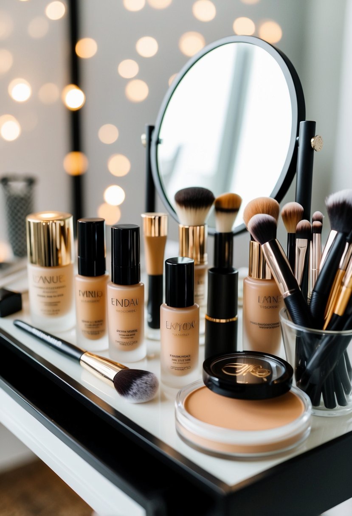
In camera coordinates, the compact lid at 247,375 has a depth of 49.5 cm.
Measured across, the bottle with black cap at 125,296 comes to 2.8 cm.
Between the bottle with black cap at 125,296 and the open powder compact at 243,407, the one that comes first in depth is the open powder compact.
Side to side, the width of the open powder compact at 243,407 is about 8.6 cm.
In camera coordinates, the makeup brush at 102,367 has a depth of 55.6 cm.
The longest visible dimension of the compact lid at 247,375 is 5.9 cm.
